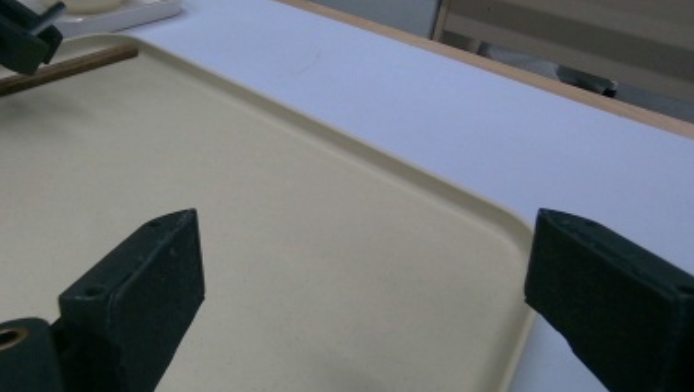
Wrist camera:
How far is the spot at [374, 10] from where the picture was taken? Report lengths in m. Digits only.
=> 1.491
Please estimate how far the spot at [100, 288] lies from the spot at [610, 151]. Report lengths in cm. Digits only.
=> 34.0
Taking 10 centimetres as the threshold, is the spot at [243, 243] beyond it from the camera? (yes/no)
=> Yes.
